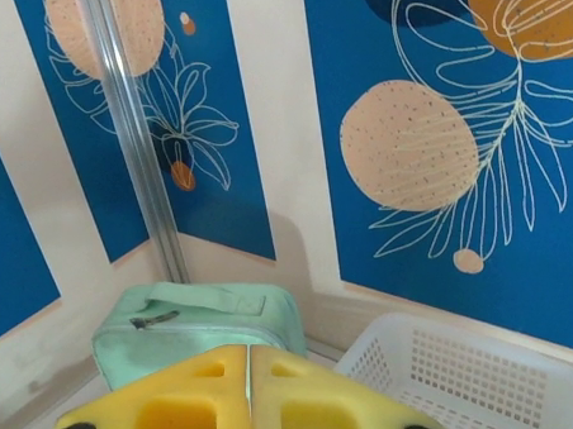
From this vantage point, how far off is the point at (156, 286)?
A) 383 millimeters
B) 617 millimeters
B) 617 millimeters
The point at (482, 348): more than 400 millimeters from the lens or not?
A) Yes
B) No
A) Yes
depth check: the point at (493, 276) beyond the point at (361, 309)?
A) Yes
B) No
B) No
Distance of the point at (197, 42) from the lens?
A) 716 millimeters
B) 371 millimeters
A) 716 millimeters
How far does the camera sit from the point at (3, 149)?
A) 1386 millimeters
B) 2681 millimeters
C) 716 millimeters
C) 716 millimeters
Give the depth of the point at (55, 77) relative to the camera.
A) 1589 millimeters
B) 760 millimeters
B) 760 millimeters
